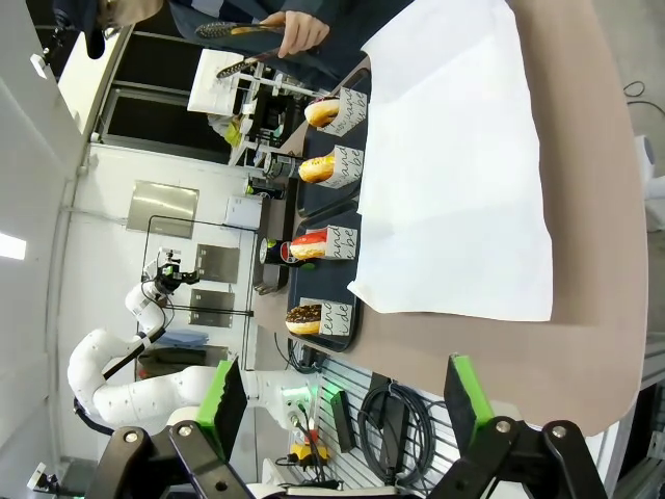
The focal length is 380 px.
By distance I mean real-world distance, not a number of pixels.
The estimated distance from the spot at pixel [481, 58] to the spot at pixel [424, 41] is 14 cm.
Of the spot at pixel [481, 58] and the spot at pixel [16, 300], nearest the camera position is the spot at pixel [481, 58].
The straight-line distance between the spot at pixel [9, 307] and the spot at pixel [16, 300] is 10 cm.
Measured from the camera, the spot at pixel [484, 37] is 35 cm away.
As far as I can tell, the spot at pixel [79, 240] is 309 cm from the camera.
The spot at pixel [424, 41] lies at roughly 46 cm from the camera.
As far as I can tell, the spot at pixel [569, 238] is 28 cm from the camera.
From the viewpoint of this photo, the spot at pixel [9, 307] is 212 cm away.
